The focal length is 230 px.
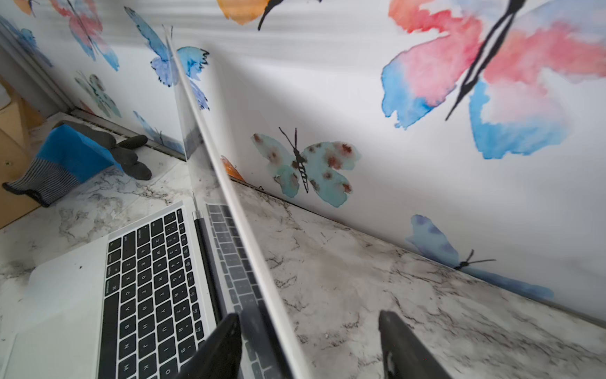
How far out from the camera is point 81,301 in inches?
10.60

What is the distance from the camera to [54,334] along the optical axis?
24.9cm

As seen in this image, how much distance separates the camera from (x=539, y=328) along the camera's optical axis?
7.82 inches

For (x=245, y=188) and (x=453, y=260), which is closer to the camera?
(x=453, y=260)

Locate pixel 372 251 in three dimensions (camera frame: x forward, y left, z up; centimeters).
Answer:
(26.5, -8.0, -6.7)

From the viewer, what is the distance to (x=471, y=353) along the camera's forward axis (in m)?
0.20

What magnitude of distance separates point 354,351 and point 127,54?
48.5cm

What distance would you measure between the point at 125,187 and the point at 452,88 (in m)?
0.48

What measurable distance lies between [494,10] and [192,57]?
0.945ft

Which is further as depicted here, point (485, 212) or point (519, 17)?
point (485, 212)

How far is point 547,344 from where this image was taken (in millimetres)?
191

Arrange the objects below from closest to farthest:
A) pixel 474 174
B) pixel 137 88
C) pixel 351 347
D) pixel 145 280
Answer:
pixel 474 174
pixel 351 347
pixel 145 280
pixel 137 88

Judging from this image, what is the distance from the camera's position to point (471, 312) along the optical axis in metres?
0.21

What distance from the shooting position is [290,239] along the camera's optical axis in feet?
0.95

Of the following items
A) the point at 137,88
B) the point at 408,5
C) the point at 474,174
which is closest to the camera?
the point at 408,5

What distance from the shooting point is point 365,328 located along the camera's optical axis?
0.22 meters

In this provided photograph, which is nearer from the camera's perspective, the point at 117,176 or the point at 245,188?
the point at 245,188

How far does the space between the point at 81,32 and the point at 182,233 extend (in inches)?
14.78

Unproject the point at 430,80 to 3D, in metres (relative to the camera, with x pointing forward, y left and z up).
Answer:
(0.162, -0.088, 0.070)

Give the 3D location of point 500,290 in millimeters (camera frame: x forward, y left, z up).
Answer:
(221, -191, -91)

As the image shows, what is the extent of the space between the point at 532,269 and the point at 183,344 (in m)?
0.33

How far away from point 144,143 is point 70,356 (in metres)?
0.36

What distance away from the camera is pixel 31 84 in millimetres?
574
